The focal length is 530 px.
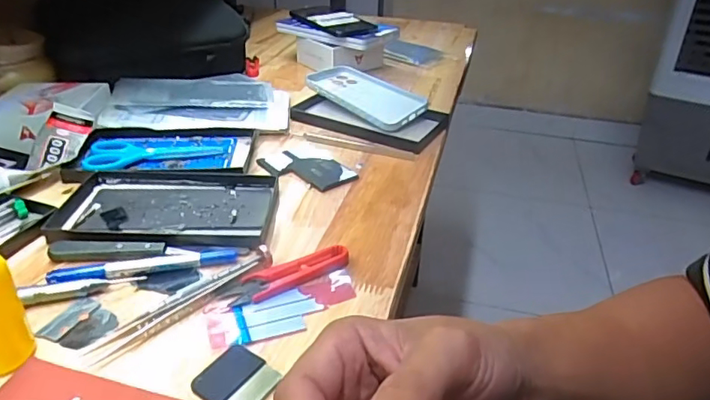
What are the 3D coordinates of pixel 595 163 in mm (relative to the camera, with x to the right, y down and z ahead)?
(854, -129, 1869)

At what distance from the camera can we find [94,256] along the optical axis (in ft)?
1.315

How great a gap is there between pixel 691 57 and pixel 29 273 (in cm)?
161.8

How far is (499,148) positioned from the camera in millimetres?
1927

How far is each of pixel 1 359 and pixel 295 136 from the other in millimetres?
354

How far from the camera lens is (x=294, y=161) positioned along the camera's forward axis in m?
0.536

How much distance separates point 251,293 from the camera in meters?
0.381

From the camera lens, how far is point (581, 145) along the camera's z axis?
193.3 centimetres

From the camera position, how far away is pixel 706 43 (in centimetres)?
139.6

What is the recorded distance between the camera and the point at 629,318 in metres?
0.314

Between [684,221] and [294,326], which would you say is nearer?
[294,326]

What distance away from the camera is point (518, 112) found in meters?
2.034

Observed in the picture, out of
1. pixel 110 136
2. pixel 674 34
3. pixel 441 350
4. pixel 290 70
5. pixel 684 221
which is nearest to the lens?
pixel 441 350

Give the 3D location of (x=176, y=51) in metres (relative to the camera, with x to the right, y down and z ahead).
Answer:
(-0.230, -0.191, 0.669)

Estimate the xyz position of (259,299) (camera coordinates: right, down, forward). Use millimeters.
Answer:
(-67, 69, 375)

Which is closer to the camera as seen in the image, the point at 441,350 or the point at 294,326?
the point at 441,350

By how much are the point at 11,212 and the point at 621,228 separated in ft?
5.610

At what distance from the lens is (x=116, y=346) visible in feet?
1.102

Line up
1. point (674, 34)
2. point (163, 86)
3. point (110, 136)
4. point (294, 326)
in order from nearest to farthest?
1. point (294, 326)
2. point (110, 136)
3. point (163, 86)
4. point (674, 34)

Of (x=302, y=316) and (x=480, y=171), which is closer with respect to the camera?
(x=302, y=316)

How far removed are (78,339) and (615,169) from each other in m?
1.858

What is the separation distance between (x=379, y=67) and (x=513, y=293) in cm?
89.9
